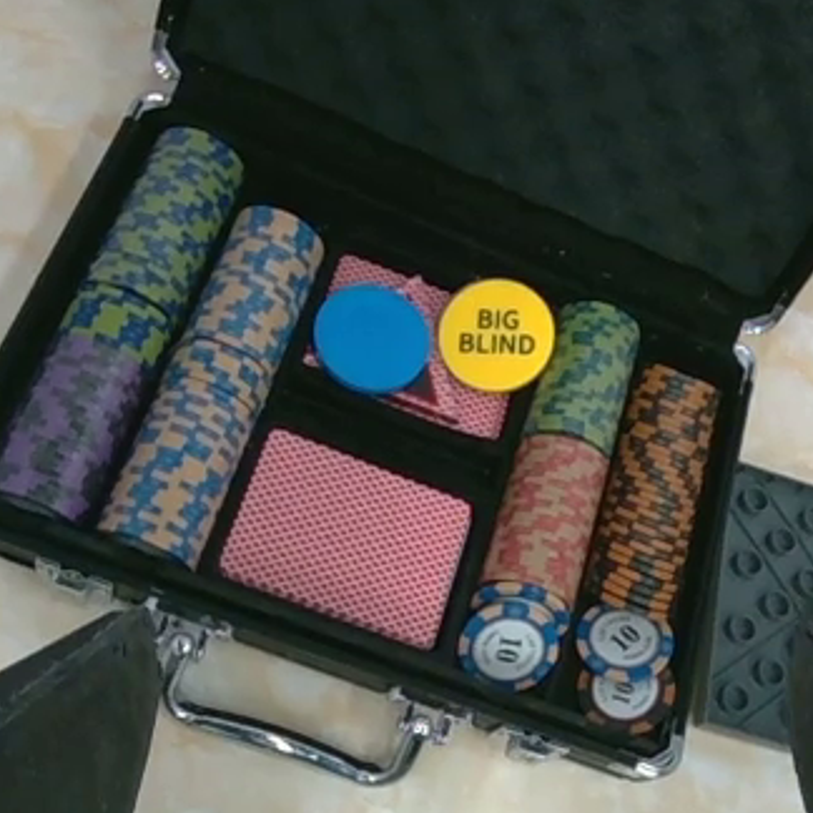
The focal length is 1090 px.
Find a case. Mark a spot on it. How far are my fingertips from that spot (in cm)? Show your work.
Where the fingertips would meet: pixel (462, 648), depth ≈ 14.9 cm
Case: pixel (573, 99), depth ≈ 45.4 cm
Ahead = object depth − fingertip depth = 45.4 − 14.9 = 30.5 cm
Right of the fingertips ≈ 4.7 cm
Down from the fingertips ≈ -19.0 cm
Total distance = √(ahead² + right² + down²) = √(30.5² + 4.7² + (-19.0)²) = 36.2 cm
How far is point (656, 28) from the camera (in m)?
0.430
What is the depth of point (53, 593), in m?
0.415
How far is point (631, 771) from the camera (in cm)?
42.1
